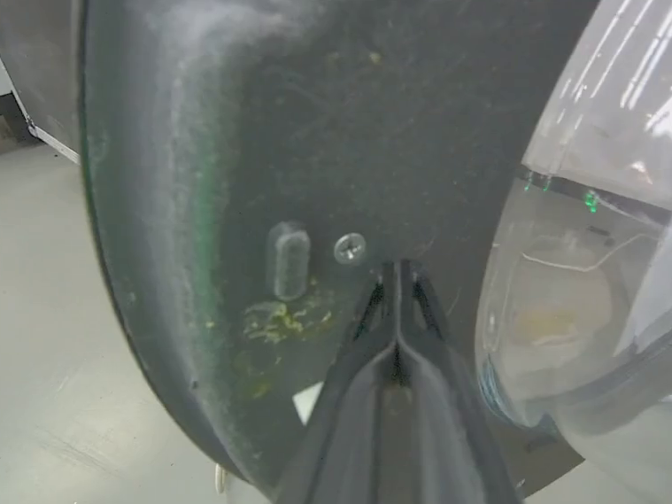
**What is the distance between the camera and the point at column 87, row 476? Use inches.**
26.1

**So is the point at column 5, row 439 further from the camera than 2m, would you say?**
no

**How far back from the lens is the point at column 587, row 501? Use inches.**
19.4

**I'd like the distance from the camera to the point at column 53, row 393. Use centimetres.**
79.4

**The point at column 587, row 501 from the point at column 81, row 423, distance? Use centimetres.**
74.9

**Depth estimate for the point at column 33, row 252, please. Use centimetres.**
106.4

